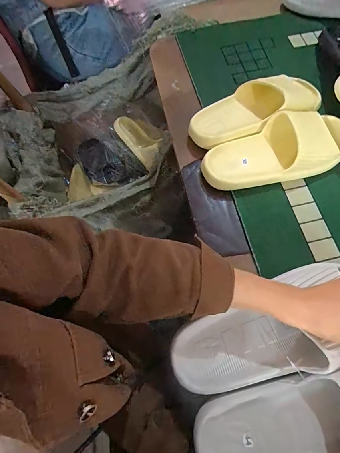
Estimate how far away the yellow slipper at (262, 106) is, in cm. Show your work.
Opposite edges: (188, 134), (315, 87)
Actual size across the line of sight ≈ 23.7 cm
Apparent size = sqrt((315 - 188)^2 + (134 - 87)^2) = 135 px
Focal length ≈ 270 px
Depth = focal length * actual size / apparent size = 270 * 23.7 / 135 = 47.4 cm
